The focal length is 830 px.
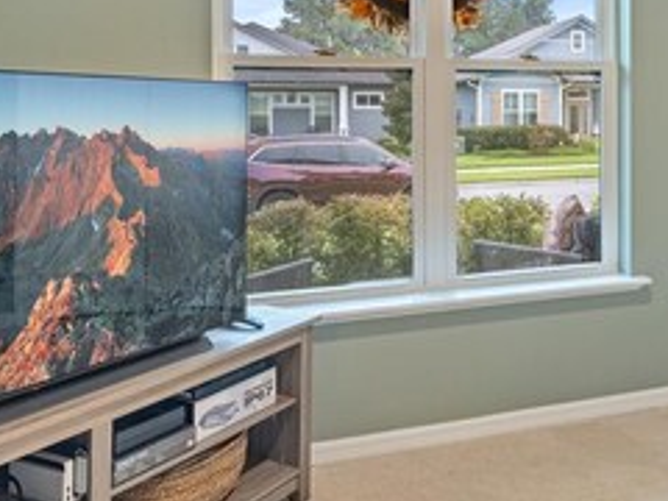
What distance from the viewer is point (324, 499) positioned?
108 inches

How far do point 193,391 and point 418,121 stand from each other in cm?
126

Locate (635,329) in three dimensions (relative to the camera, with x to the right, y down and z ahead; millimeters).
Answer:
(1214, 325, 3227)

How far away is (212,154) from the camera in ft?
8.01

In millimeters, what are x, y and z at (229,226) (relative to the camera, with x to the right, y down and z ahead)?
(-279, -81, 2527)

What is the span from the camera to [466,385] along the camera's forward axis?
312 cm

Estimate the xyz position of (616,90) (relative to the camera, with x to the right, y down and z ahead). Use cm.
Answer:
(114, -63, 313)

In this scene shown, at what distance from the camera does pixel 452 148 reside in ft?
10.2

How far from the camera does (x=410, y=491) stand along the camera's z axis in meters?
2.75

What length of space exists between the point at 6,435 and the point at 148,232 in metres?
0.60

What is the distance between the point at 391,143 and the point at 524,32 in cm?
70

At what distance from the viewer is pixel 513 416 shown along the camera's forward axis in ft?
10.4

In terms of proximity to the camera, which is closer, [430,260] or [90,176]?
[90,176]

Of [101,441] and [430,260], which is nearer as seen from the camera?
[101,441]

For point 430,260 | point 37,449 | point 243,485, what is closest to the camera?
point 37,449

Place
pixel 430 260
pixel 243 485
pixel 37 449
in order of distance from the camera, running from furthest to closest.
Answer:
pixel 430 260 → pixel 243 485 → pixel 37 449

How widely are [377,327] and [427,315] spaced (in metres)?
0.19

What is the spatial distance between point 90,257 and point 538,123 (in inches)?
69.8

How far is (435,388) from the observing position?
3098mm

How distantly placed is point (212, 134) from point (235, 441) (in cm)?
86

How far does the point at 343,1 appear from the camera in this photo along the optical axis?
9.77ft

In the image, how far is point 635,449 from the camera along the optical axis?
2.89 m

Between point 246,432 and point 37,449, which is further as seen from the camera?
point 246,432
